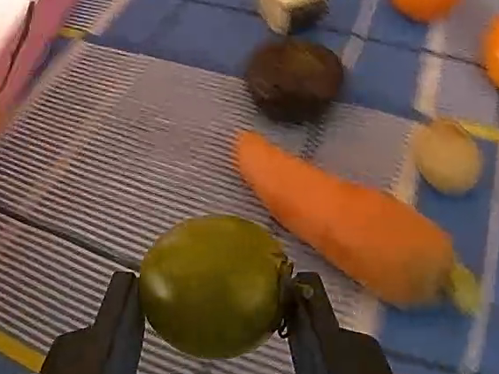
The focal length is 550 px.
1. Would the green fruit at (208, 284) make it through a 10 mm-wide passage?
no
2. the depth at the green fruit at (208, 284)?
0.109 m
